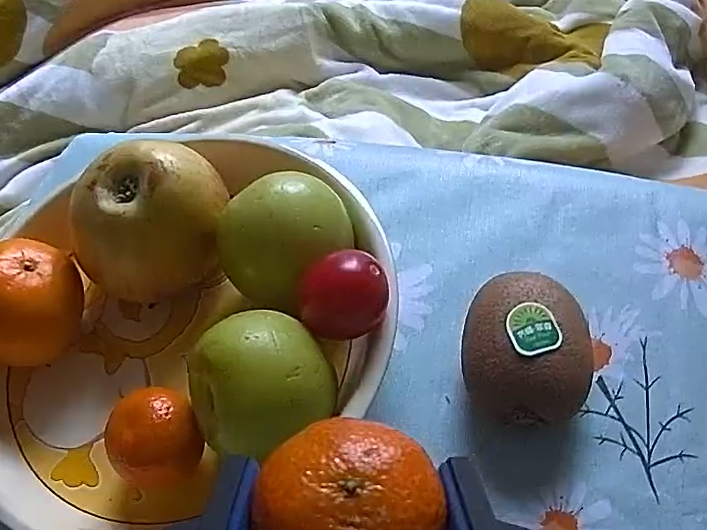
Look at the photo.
(1) After the kiwi and the red fruit at (343,295) trade places, the red fruit at (343,295) ends up on which side of where it started in the image, left or right?
Solution: right
(2) A hand sweeping in sideways from the right side of the frame would come level with which one first, the kiwi or the red fruit at (343,295)?
Solution: the kiwi
